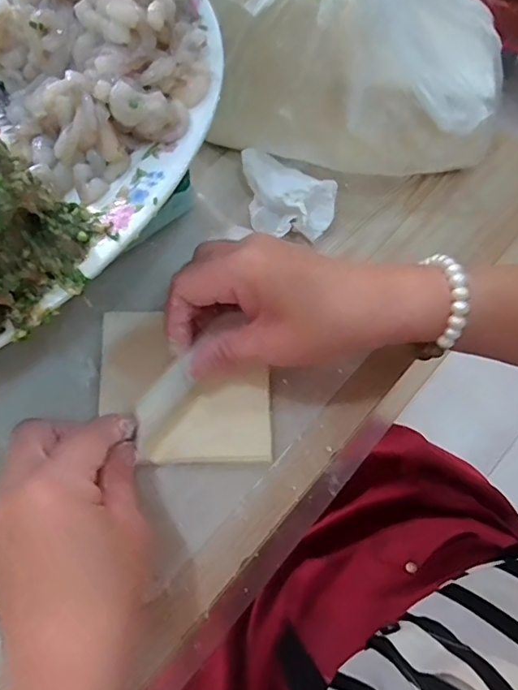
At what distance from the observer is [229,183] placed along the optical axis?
0.366 metres

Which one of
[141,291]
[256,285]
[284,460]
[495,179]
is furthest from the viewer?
[495,179]

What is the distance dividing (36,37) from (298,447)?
26.4 centimetres

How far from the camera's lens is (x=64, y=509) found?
203 mm

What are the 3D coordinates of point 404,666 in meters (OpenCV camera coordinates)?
(0.079, 0.173, 0.269)

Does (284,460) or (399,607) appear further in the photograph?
(399,607)

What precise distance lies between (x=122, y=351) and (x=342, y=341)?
132 millimetres

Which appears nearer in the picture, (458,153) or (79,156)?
(79,156)

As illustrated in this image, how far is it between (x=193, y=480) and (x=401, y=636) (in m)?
0.151

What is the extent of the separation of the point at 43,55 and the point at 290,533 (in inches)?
11.52

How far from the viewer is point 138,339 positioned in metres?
0.305

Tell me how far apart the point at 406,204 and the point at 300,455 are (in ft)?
0.647

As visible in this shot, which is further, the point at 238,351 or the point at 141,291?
the point at 141,291

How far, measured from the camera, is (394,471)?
49.2 cm

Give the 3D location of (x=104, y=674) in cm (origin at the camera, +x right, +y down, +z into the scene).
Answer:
(-6.0, 12.7, 19.2)

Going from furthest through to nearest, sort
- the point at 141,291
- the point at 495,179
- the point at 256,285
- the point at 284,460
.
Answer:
the point at 495,179 → the point at 141,291 → the point at 284,460 → the point at 256,285

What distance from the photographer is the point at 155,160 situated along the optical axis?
0.247 metres

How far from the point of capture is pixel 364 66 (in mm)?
288

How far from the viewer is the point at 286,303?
0.829ft

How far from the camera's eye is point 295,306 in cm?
25.3

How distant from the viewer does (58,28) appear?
0.261 m

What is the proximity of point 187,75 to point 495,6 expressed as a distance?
4.724ft

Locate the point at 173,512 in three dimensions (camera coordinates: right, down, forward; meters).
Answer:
(-0.048, 0.095, 0.282)
